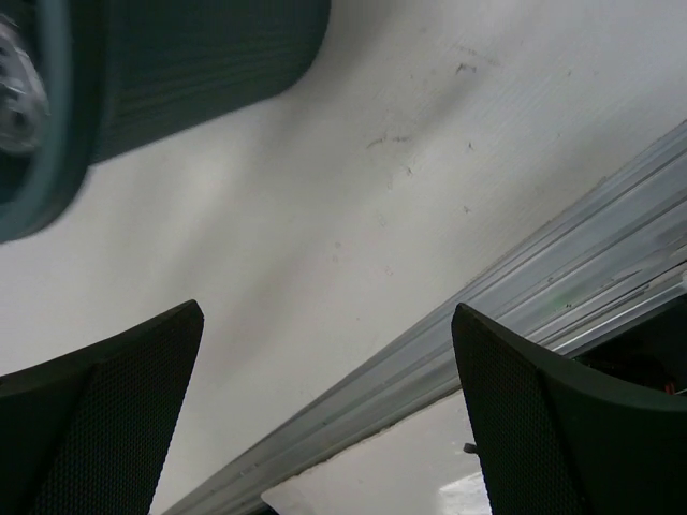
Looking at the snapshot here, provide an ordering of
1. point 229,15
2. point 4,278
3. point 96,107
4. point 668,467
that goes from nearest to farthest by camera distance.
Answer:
1. point 668,467
2. point 96,107
3. point 229,15
4. point 4,278

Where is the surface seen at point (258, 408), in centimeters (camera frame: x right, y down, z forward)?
(-11.3, 19.1, 55.5)

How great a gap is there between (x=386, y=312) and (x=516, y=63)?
238 millimetres

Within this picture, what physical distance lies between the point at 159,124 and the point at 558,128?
25.7cm

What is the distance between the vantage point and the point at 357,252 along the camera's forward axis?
395mm

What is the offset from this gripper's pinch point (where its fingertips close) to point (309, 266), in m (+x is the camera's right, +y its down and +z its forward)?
(-0.028, -0.014, 0.273)

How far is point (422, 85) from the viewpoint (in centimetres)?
31.1

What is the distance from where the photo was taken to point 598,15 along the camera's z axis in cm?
25.7

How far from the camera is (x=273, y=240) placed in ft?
1.387

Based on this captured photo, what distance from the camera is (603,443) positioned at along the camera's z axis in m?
0.064

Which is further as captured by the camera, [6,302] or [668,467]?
[6,302]

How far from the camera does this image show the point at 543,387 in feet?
0.271

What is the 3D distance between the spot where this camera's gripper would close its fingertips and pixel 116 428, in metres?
0.074

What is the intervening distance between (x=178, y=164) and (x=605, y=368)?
16.89 inches

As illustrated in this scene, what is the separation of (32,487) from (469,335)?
4.34 inches

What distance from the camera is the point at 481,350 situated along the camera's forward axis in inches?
4.67

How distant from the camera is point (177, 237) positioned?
0.467m

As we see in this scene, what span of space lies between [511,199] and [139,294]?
45.4 cm

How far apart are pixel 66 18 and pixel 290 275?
0.337 meters

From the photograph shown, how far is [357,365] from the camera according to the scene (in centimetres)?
45.9

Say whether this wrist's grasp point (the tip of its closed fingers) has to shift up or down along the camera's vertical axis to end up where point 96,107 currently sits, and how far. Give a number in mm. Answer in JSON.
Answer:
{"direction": "up", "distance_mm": 63}

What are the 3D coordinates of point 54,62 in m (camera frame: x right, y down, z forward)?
(-0.079, -0.055, 0.113)

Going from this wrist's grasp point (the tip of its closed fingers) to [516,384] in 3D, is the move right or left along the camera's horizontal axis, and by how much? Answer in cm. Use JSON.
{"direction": "right", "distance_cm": 4.6}

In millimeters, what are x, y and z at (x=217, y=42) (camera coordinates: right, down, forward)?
(-58, -102, 192)

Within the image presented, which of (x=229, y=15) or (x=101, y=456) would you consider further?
(x=229, y=15)

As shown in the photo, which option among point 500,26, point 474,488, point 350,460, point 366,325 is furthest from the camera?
point 350,460

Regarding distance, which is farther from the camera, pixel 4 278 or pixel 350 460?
pixel 4 278
